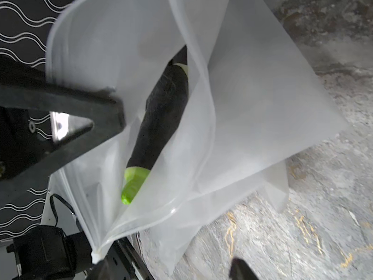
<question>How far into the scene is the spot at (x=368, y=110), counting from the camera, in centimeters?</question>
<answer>19.7cm</answer>
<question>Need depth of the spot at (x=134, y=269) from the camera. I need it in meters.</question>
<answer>0.386m</answer>
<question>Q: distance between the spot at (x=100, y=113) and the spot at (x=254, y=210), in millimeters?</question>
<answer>200mm</answer>
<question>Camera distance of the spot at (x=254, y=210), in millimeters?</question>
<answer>256mm</answer>
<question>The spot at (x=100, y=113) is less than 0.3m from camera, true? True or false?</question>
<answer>True</answer>
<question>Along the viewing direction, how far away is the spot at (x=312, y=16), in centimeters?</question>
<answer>22.3cm</answer>
